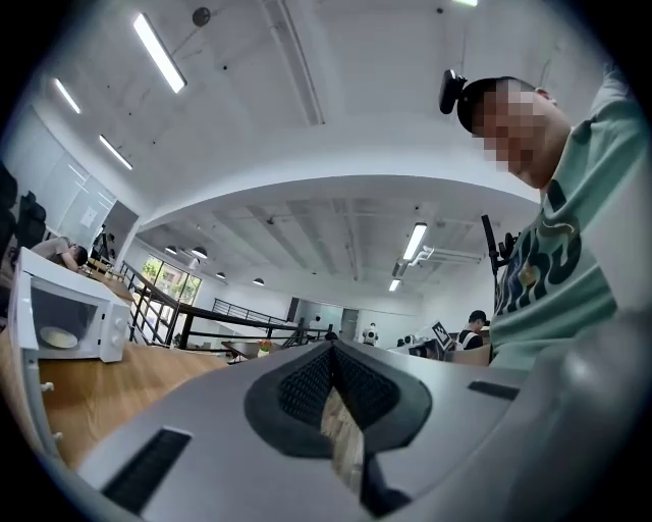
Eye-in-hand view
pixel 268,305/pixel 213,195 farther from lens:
pixel 268,305
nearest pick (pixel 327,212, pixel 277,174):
pixel 277,174
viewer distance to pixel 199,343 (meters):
5.20
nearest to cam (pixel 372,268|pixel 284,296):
pixel 372,268
